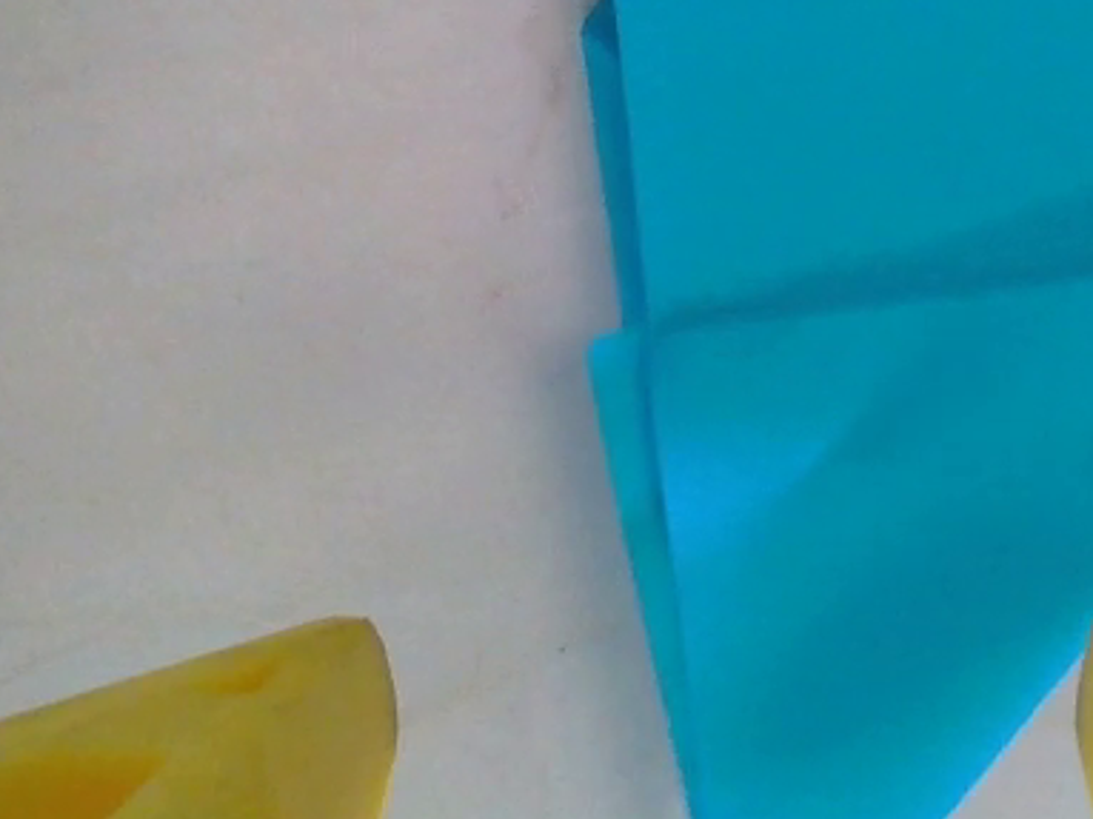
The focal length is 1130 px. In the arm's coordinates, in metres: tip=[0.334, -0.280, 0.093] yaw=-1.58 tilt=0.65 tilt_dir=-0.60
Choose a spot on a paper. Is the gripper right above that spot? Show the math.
Paper: at (994, 24)
Where the gripper would land: (536, 542)
Gap right in the picture ~ 0.051 m
Gap up in the picture ~ 0.068 m
Picture right, in the arm's axes = (cos(yaw), sin(yaw)) = (cos(-1.58), sin(-1.58)) = (-0.009, -1.000)
Picture up, in the arm's axes = (-sin(yaw), cos(yaw)) = (1.000, -0.009)
Move = gap right * picture right + gap up * picture up = 0.051 * (-0.009, -1.000) + 0.068 * (1.000, -0.009) = (0.068, -0.052) m
New position = tip + move = (0.334, -0.280) + (0.068, -0.052) = (0.402, -0.332) m
Distance to move = sqrt(0.068**2 + (-0.052)**2) = 0.086 m
Lined up (within 0.02 m)? 0.086 >= 0.02, so no
